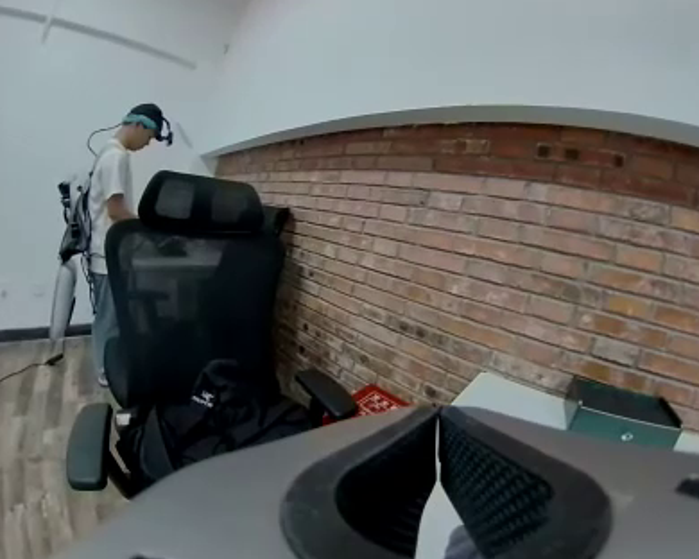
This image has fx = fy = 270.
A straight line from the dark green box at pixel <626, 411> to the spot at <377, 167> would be 103.2 cm long.
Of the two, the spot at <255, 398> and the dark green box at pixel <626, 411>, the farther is the spot at <255, 398>.
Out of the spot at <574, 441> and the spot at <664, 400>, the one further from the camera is the spot at <664, 400>.
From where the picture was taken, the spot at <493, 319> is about 65.4 cm away.
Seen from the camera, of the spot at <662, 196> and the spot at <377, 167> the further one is the spot at <377, 167>.
